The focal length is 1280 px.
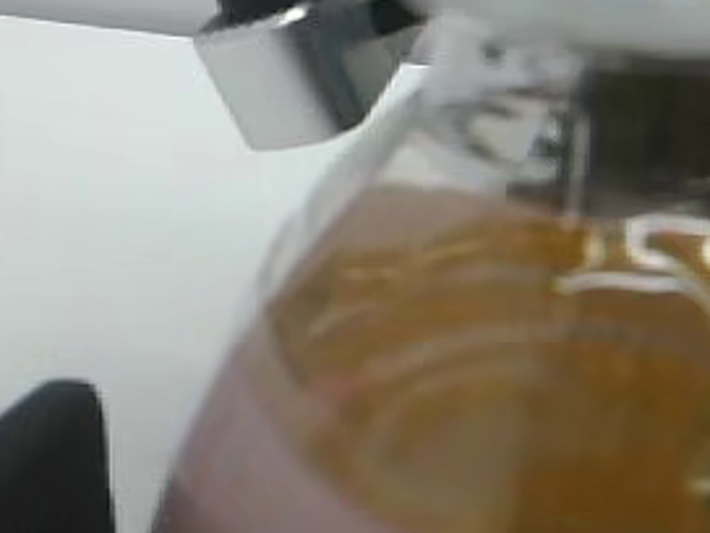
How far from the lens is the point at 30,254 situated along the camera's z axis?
0.453 metres

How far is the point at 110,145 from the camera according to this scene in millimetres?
530

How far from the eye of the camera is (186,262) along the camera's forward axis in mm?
447

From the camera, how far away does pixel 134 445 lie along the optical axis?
0.363 m

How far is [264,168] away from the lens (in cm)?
51.2

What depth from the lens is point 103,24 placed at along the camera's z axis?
0.657m

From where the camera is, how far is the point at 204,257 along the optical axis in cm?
45.1

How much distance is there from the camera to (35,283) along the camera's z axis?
1.436ft

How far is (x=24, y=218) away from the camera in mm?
477
